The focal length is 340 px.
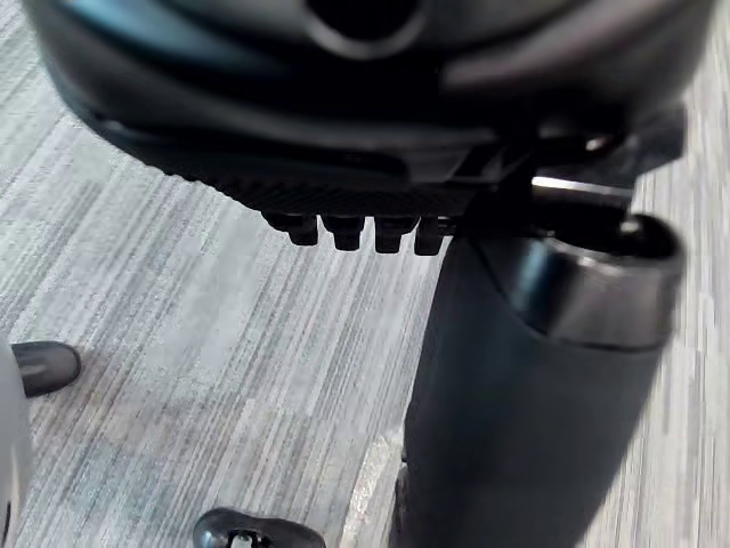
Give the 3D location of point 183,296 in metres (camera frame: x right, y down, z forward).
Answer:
(-0.291, 0.008, 0.505)

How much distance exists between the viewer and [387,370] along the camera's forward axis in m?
0.587

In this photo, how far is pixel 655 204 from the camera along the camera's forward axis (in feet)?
3.130

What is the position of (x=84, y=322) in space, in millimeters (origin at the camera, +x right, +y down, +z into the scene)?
(-401, 43, 464)

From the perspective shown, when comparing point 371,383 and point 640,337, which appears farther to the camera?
point 371,383

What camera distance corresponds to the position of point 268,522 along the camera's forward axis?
480 millimetres

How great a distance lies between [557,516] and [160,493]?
1.851 feet

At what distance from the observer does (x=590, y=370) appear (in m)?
0.045

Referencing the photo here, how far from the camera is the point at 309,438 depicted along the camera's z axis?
1.722 feet

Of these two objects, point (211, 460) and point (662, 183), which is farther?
point (662, 183)

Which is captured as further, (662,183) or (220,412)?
(662,183)

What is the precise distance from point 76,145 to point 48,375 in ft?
1.082

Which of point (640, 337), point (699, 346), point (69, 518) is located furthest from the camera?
point (699, 346)

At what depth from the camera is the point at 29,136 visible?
1.568 ft

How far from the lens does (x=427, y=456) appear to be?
64 mm

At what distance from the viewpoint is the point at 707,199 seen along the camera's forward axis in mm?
1070

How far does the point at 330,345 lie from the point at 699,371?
1.004m

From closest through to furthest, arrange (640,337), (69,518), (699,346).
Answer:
(640,337) < (69,518) < (699,346)

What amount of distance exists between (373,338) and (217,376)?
24.8 cm

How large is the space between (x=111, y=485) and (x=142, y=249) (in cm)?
32.0

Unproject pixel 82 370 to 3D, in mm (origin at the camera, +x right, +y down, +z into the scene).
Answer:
(-396, 106, 453)

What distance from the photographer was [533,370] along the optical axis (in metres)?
0.048

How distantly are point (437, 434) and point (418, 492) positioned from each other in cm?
1.5
